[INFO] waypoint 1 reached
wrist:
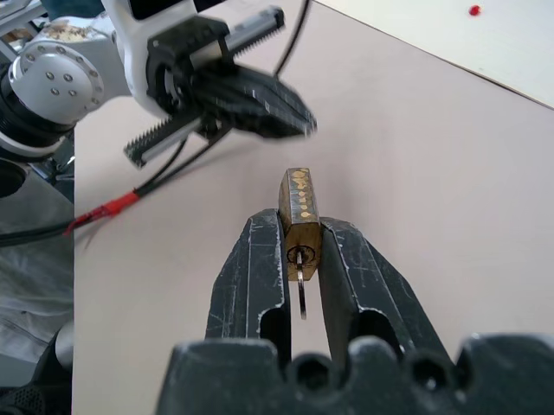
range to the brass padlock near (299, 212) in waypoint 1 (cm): 9.2
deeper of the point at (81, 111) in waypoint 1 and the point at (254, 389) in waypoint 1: point at (81, 111) in waypoint 1
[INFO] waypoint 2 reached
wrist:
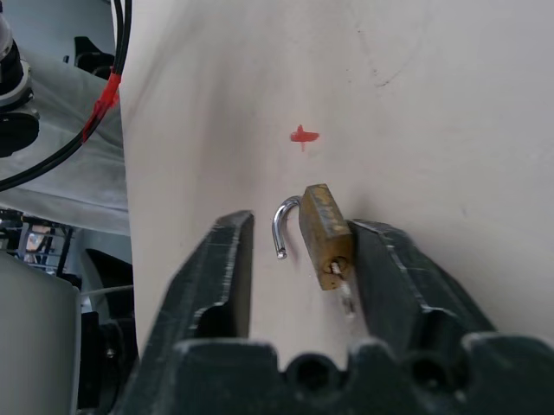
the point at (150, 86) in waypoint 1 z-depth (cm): 19.6
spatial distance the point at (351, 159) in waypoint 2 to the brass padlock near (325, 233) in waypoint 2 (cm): 3.6
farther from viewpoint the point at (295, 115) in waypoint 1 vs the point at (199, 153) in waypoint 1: point at (199, 153) in waypoint 1
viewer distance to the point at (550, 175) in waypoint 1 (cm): 21.4
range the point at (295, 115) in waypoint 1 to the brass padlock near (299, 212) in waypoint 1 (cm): 8.3
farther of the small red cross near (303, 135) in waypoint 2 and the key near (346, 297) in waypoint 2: small red cross
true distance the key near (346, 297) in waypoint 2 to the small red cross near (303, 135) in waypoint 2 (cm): 6.8
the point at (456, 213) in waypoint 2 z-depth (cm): 8.9
